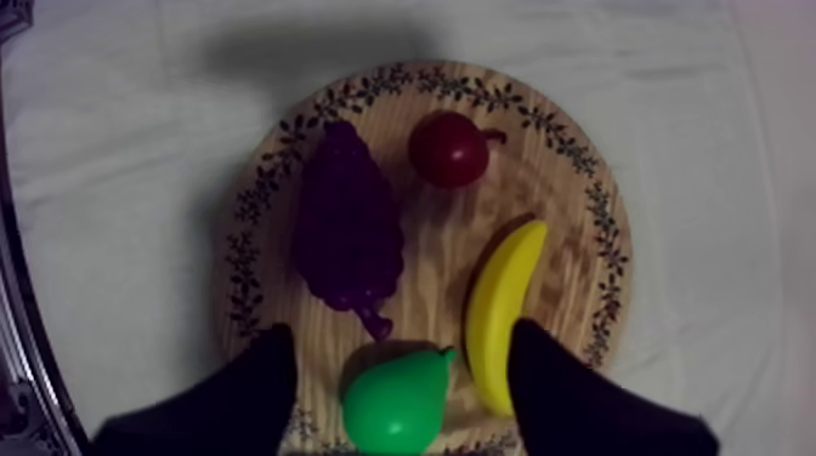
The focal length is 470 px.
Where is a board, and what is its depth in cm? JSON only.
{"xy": [443, 256], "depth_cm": 32.1}
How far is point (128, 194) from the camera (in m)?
0.271
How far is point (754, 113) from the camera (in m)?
0.393
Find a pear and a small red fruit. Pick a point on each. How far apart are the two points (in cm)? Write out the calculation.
Pear: at (395, 406), depth ≈ 26.4 cm
Small red fruit: at (447, 149), depth ≈ 28.2 cm
Offset across the image ≈ 15.6 cm
Depth offset = 28.2 - 26.4 = 1.8 cm
Total distance = √(offset across the image² + depth offset²) = √(15.6² + 1.8²) = 15.7 cm
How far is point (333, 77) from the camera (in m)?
0.298
